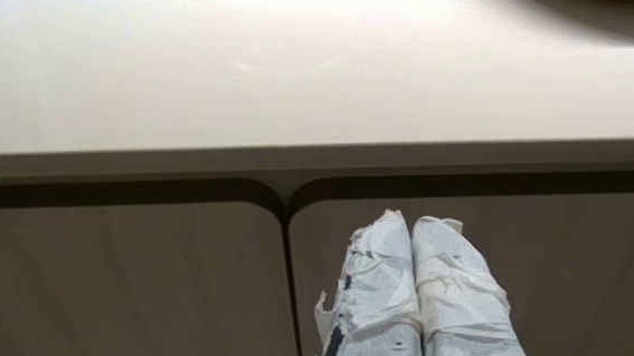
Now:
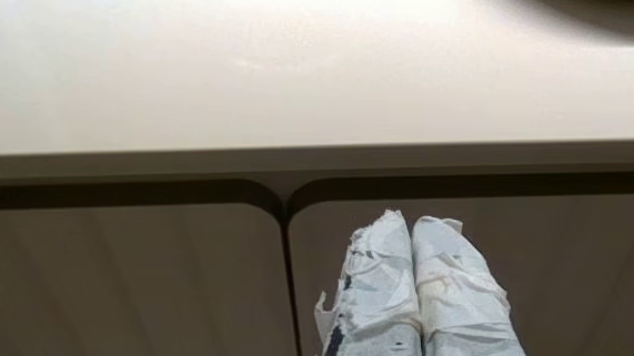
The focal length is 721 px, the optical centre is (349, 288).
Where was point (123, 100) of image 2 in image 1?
[125, 100]
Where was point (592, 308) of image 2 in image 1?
[591, 308]
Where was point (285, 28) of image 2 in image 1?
[286, 29]
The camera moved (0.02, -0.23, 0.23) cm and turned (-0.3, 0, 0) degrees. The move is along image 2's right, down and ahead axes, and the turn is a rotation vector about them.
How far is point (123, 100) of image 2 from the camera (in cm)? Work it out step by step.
In image 1: (125, 100)
Lens distortion: small
With the camera's turn undone = (125, 100) rotated by (0.3, 0, 0) degrees = (125, 96)
Parallax in y = 96 - 100 = -4 px, too small to triangulate
Depth ~ 34.3 cm
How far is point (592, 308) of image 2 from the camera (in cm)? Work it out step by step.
In image 1: (591, 308)
Lens distortion: small
With the camera's turn undone = (591, 308) rotated by (0.3, 0, 0) degrees = (591, 304)
Parallax in y = 304 - 308 = -4 px, too small to triangulate
Depth ~ 44.2 cm
